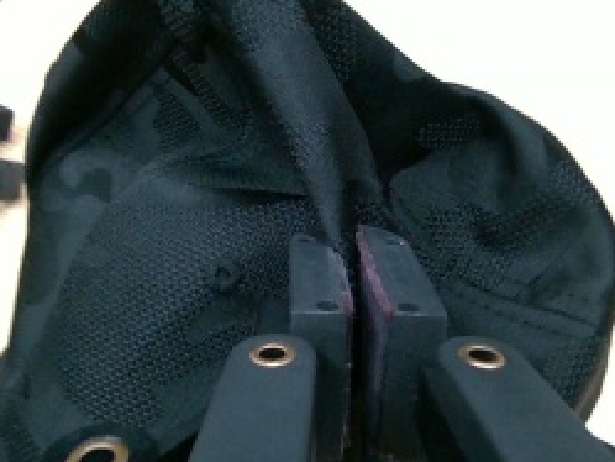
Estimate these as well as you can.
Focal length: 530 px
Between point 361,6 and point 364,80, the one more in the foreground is point 364,80.
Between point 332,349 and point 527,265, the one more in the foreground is point 332,349.
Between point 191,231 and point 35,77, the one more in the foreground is point 191,231.
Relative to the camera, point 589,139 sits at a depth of 0.269 m.
